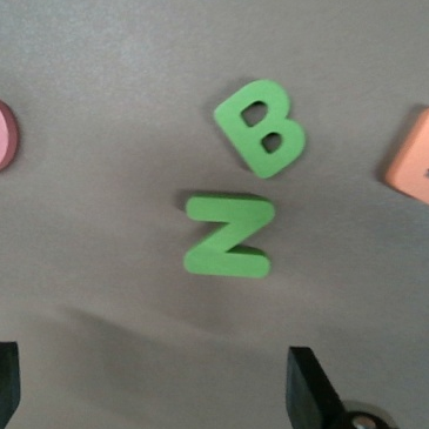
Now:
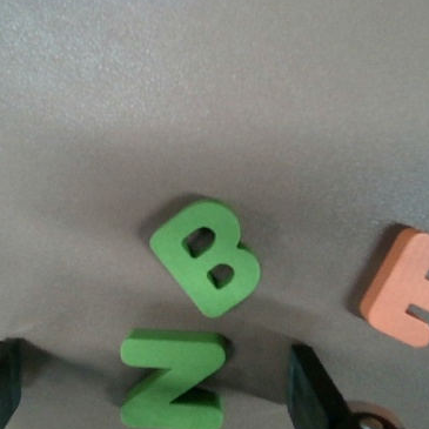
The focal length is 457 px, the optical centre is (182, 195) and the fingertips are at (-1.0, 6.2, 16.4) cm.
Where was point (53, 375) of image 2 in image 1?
[129, 230]
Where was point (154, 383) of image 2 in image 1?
[214, 234]
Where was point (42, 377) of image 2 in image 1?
[120, 232]
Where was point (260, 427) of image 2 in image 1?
[300, 277]
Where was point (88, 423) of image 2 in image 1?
[156, 271]
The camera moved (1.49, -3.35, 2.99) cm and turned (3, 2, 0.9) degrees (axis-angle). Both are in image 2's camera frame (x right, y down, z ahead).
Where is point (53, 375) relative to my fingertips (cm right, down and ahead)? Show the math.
Same point in image 1: (129, 230)
Lens distortion: small
With the camera's turn undone = (129, 230) rotated by (-3, -2, -0.9) degrees = (113, 255)
Disparity in y = 255 - 375 = -120 px
Pixels from centre = 255 - 195 = 60 px
Depth = (focal length × move down - pixels from centre × move ahead) / disparity = (457 × (-3.35) - 60 × 2.99) / (-120) = (-1530.95 - 179.4) / (-120) = -1710.35 / (-120) = 14.3 cm
Right of the camera = (x - centre x) × depth / focal length = (53 - 182) × 14.3 / 457 = -4.0 cm
Down from the camera = (y - centre y) × depth / focal length = (375 - 195) × 14.3 / 457 = 5.6 cm
Offset = (right, down, depth) - fingertips = (-4.0, 5.6, 14.3) - (-1.0, 6.2, 16.4) = (-3.0, -0.6, -2.1) cm
Between the fingers? maybe
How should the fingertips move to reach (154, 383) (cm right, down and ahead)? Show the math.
Same point in image 1: (214, 234)
Lens distortion: small
With the camera's turn undone = (214, 234) rotated by (-3, -2, -0.9) degrees = (199, 258)
Disparity in y = 258 - 383 = -125 px
Pixels from centre = 258 - 195 = 63 px
Depth = (focal length × move down - pixels from centre × move ahead) / disparity = (457 × (-3.35) - 63 × 2.99) / (-125) = (-1530.95 - 188.37) / (-125) = -1719.32 / (-125) = 13.8 cm
Right of the camera = (x - centre x) × depth / focal length = (154 - 182) × 13.8 / 457 = -0.8 cm
Down from the camera = (y - centre y) × depth / focal length = (383 - 195) × 13.8 / 457 = 5.7 cm
Offset = (right, down, depth) - fingertips = (-0.8, 5.7, 13.8) - (-1.0, 6.2, 16.4) = (0.2, -0.5, -2.6) cm
Between the fingers? maybe
